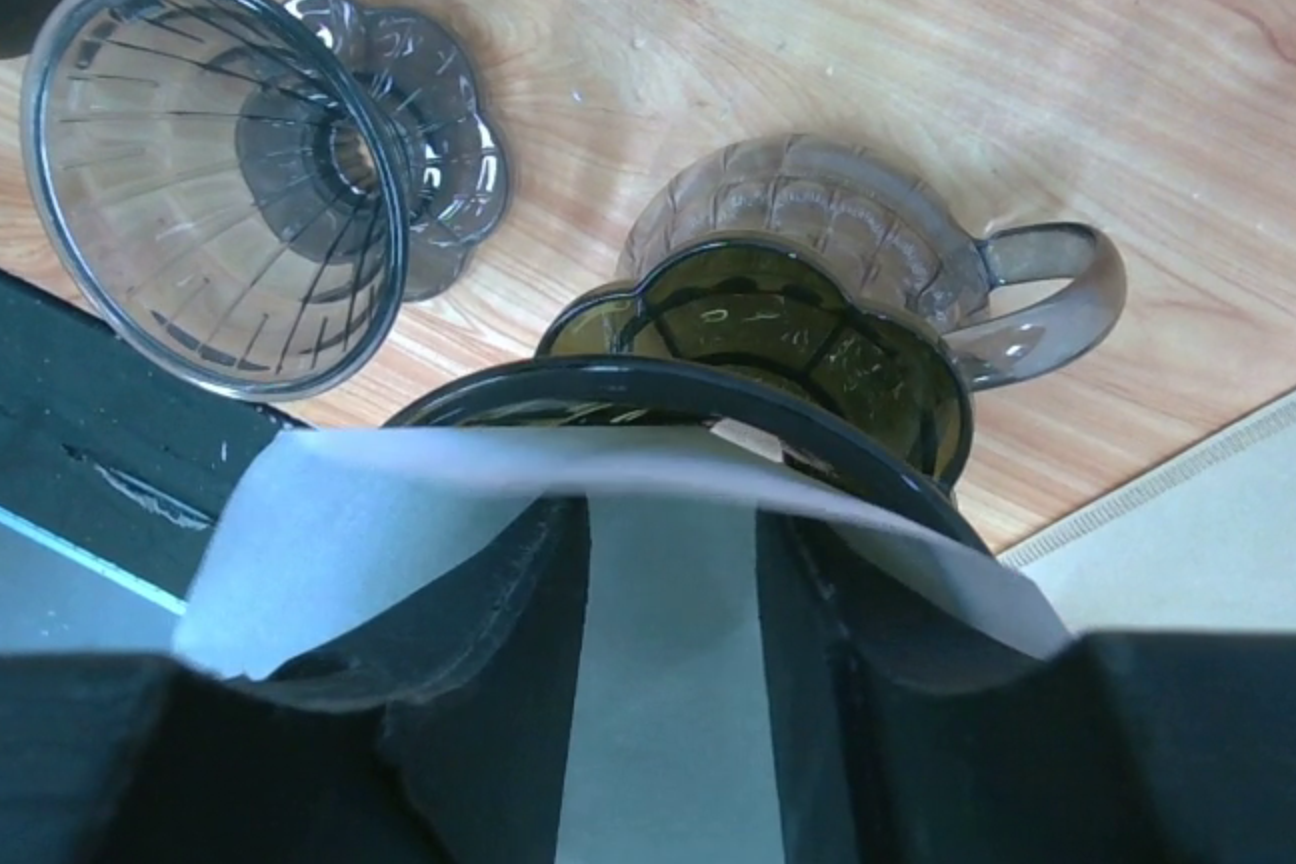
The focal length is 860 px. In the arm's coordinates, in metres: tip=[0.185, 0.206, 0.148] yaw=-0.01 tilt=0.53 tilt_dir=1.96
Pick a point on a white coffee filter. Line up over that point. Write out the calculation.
White coffee filter: pixel (375, 531)
Going straight down, the gripper lands at: (753, 290)
Gap right in the picture ≈ -0.017 m
Gap up in the picture ≈ 0.023 m, after correcting for the viewing angle (in raw pixels, the point is below the landing spot)
Picture right, in the arm's axes = (cos(yaw), sin(yaw)) = (cos(-0.01), sin(-0.01)) = (1.000, -0.010)
Picture up, in the arm's axes = (-sin(yaw), cos(yaw)) = (0.010, 1.000)
Move = gap right * picture right + gap up * picture up = -0.017 * (1.000, -0.010) + 0.023 * (0.010, 1.000) = (-0.017, 0.023) m
Goal = tip + move = (0.185, 0.206) + (-0.017, 0.023) = (0.168, 0.229) m
Distance to move = sqrt((-0.017)^2 + 0.023^2) = 0.029 m
Lined up before the move (within 0.02 m)? 0.029 >= 0.02, so no
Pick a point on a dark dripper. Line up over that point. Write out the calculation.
Dark dripper: pixel (773, 331)
Going straight down, the gripper lands at: (753, 290)
Gap right in the picture ≈ 0.018 m
Gap up in the picture ≈ 0.021 m, after correcting for the viewing angle (in raw pixels, the point is below the landing spot)
Picture right, in the arm's axes = (cos(yaw), sin(yaw)) = (cos(-0.01), sin(-0.01)) = (1.000, -0.010)
Picture up, in the arm's axes = (-sin(yaw), cos(yaw)) = (0.010, 1.000)
Move = gap right * picture right + gap up * picture up = 0.018 * (1.000, -0.010) + 0.021 * (0.010, 1.000) = (0.018, 0.021) m
Goal = tip + move = (0.185, 0.206) + (0.018, 0.021) = (0.203, 0.227) m
Distance to move = sqrt(0.018^2 + 0.021^2) = 0.028 m
Lined up before the move (within 0.02 m)? 0.028 >= 0.02, so no
